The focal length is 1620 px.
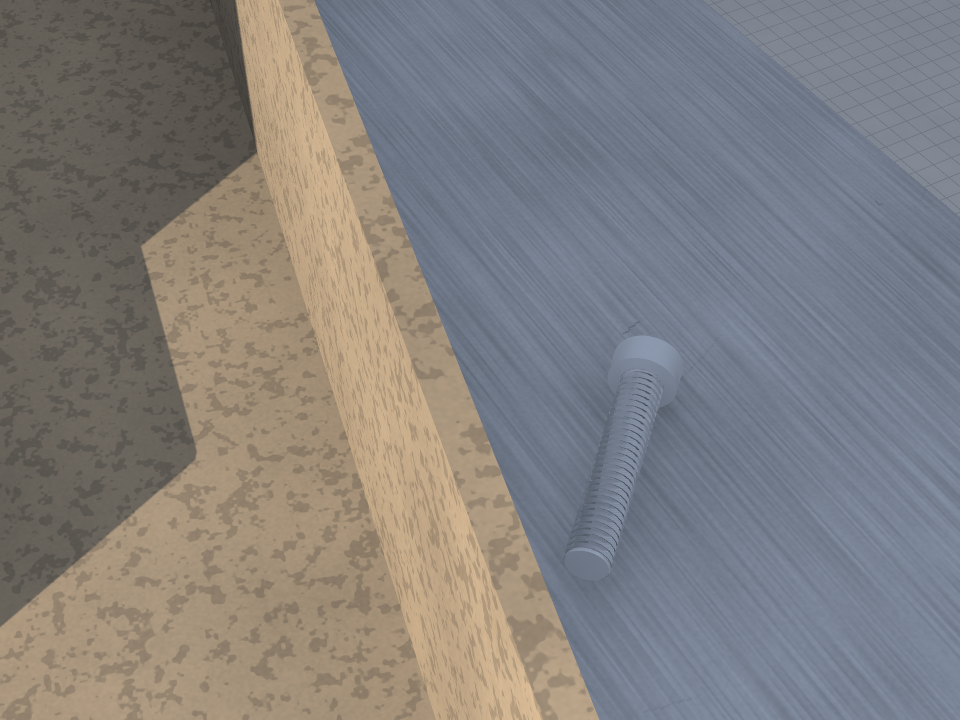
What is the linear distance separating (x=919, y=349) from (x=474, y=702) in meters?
0.135

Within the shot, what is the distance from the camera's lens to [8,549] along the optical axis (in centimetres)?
26.2

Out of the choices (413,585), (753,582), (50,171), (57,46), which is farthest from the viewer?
(57,46)

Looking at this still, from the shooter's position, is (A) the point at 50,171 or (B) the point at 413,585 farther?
(A) the point at 50,171

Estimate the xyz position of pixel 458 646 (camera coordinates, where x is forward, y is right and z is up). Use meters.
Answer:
(0.201, -0.003, -0.036)

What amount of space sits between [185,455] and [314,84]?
0.254 feet

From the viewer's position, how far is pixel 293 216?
0.289m

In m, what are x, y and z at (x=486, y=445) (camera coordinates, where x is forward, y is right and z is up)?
(0.181, 0.001, -0.010)

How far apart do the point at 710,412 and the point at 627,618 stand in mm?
47

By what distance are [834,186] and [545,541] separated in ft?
0.360

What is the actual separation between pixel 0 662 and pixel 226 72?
0.504 feet

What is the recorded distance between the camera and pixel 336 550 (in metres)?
0.261

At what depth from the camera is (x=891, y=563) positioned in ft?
0.861

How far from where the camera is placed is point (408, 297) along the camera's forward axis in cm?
19.8

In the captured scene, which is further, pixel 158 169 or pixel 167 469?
pixel 158 169

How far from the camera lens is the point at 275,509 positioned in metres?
0.267

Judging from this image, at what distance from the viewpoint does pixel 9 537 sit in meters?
0.264

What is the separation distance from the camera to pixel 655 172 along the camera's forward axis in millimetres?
333

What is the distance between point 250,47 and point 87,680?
12.2cm

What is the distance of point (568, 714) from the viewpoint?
0.514 ft

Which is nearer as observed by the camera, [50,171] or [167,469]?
[167,469]

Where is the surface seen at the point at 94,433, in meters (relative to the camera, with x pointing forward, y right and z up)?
(0.280, -0.067, -0.013)

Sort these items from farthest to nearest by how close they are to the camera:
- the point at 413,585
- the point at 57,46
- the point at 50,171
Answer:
the point at 57,46 → the point at 50,171 → the point at 413,585
